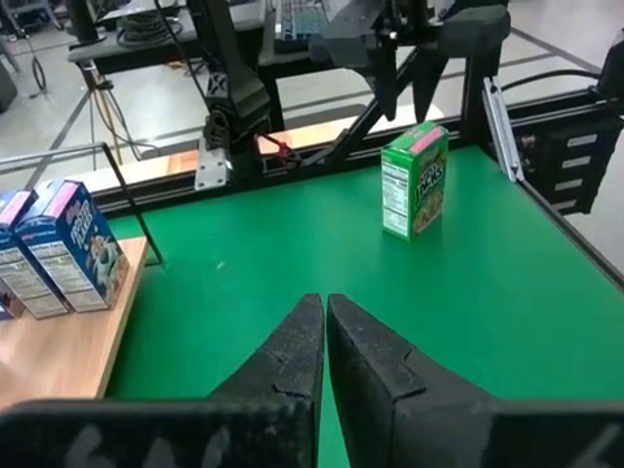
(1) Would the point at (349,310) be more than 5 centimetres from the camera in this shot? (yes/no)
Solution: yes
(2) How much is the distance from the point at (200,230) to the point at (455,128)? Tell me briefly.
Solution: About 43.2 centimetres, straight-line.
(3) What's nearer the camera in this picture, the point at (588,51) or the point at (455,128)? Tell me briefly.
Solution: The point at (455,128) is the nearer one.
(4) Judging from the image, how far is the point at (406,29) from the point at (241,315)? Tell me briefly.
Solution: ~33.4 centimetres
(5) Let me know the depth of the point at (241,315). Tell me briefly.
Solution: Roughly 47.0 centimetres.
